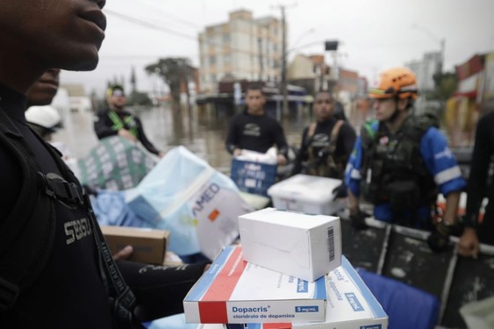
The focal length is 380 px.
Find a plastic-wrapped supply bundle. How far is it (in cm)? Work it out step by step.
Position in the image: (189, 203)
Edge pixels: (147, 175), (237, 236)
Apparent span = √((237 - 147)² + (236 - 175)²) = 109 px
Real span ≈ 25.5 cm
Depth = focal length × real span / apparent span = 380 × 25.5 / 109 = 88.9 cm
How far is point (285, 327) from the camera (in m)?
0.38
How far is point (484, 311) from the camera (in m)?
0.71
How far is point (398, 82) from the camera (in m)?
0.98
